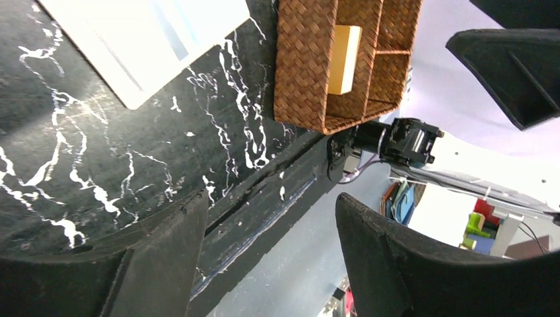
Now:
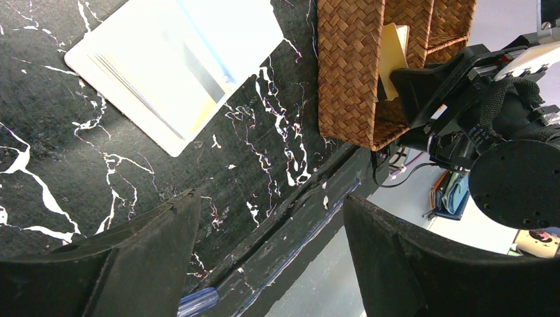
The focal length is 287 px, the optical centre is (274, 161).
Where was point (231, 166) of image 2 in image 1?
[189, 134]
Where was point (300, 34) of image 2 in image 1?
[265, 17]
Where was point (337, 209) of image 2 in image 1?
[293, 202]
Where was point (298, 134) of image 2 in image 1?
[258, 115]
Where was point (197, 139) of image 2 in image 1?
[156, 97]
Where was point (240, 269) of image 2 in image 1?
hidden
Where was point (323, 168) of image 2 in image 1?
[281, 157]
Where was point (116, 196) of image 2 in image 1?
[62, 140]
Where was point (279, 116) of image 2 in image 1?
[241, 93]
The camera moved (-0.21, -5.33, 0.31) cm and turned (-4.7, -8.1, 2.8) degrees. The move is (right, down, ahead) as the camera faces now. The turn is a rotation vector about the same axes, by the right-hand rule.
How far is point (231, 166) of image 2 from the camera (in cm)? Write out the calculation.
Match in image 1: (189, 134)
Lens distortion: small
With the camera's turn undone = (189, 134) rotated by (4.7, 8.1, -2.8) degrees = (229, 114)
Disparity in y = 114 - 166 = -52 px
Pixels from centre = 114 - 161 = -47 px
Depth = (focal length × move down - pixels from centre × move ahead) / disparity = (287 × (-5.33) - (-47) × 0.31) / (-52) = (-1529.71 - (-14.57)) / (-52) = -1515.14 / (-52) = 29.1 cm
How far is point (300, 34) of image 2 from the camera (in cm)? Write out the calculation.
Match in image 1: (265, 17)
Lens distortion: small
With the camera's turn undone = (265, 17) rotated by (4.7, 8.1, -2.8) degrees = (298, -15)
Disparity in y = -15 - 34 = -49 px
Pixels from centre = -15 - 161 = -176 px
Depth = (focal length × move down - pixels from centre × move ahead) / disparity = (287 × (-5.33) - (-176) × 0.31) / (-49) = (-1529.71 - (-54.56)) / (-49) = -1475.15 / (-49) = 30.1 cm
